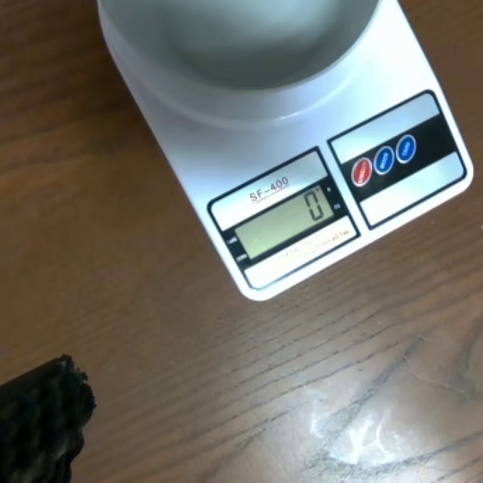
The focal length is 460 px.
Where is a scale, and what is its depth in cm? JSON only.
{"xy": [316, 159], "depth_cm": 24.7}
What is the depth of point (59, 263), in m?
0.248
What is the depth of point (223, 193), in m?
0.240
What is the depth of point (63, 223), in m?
0.249
